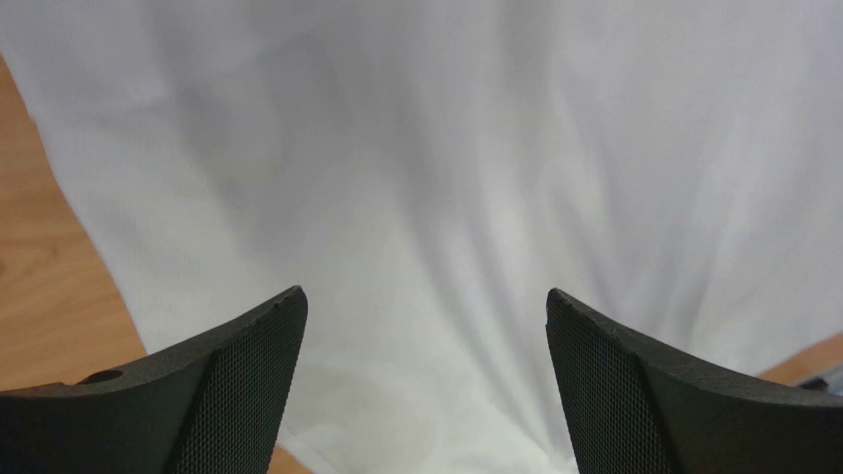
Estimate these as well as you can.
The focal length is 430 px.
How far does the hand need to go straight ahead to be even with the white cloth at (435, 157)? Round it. around 3 in
